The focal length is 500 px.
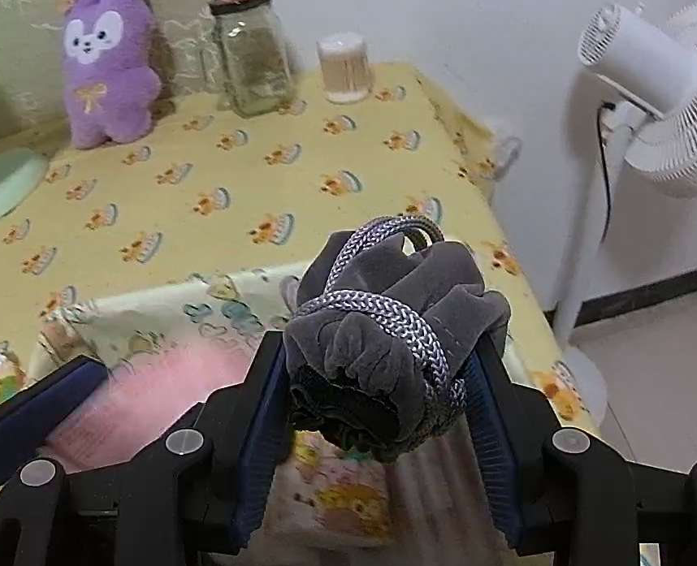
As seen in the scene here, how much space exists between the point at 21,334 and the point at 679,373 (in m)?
1.244

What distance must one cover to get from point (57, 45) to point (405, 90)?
0.491 metres

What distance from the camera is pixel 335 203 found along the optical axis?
40.4 cm

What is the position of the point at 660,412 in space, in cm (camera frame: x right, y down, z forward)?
(69.0, 31.5, 94.3)

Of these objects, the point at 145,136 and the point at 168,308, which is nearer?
the point at 168,308

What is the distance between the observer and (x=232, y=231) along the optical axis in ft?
1.302

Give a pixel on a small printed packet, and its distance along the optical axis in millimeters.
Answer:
[336, 498], 185 millimeters

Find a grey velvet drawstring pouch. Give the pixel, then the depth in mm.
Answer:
(389, 352), 96 mm

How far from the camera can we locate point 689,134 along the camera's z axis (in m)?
0.486

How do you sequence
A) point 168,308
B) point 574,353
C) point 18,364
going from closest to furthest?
point 168,308, point 18,364, point 574,353

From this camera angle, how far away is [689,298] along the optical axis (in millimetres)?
1132

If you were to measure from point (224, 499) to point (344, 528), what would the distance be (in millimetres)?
121

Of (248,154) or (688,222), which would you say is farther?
(688,222)

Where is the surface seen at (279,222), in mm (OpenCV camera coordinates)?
(-56, -48, 398)

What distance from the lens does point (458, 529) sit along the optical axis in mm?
193

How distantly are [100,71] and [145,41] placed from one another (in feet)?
0.220

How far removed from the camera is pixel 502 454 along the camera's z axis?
8.0 centimetres

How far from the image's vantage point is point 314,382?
10.2cm

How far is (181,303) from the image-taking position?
0.207m
